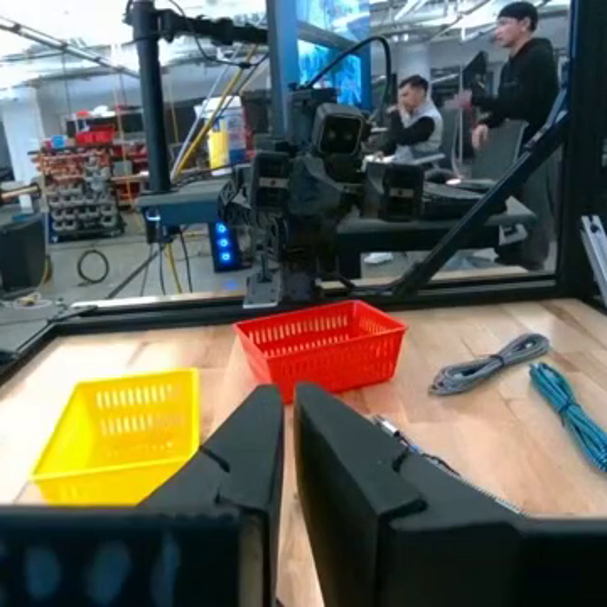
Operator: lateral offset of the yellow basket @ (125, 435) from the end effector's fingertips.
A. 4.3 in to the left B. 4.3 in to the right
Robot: A
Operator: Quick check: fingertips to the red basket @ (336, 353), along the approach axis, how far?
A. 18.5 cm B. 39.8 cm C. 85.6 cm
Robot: B
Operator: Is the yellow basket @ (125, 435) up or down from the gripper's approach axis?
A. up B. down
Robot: B
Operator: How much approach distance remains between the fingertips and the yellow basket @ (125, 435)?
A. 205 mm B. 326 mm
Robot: B
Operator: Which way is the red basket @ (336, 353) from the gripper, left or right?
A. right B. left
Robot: A
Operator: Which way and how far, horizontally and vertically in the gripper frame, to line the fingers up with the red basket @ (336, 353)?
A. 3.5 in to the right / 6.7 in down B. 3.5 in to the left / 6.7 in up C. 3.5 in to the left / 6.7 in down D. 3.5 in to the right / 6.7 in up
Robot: A
